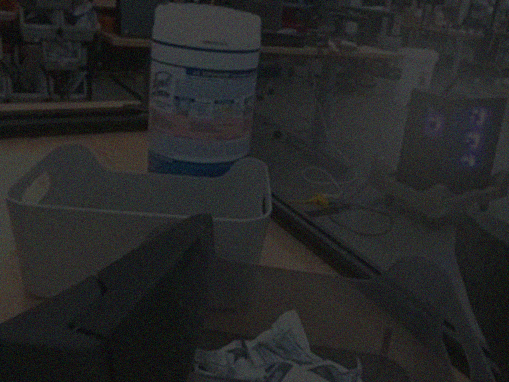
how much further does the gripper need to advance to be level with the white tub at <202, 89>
~38.2 centimeters.
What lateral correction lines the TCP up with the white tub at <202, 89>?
Left by 9.1 centimeters.
